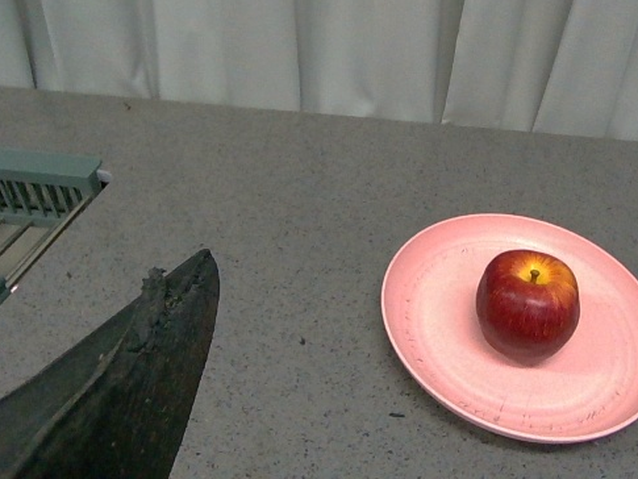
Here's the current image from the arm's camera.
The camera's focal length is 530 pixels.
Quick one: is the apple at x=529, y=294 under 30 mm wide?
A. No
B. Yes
A. No
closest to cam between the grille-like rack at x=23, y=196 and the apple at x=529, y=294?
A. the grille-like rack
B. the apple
B. the apple
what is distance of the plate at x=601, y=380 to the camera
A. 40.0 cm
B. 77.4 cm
A. 40.0 cm
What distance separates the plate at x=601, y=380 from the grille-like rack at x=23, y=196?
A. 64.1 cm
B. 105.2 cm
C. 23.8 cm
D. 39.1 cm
A. 64.1 cm
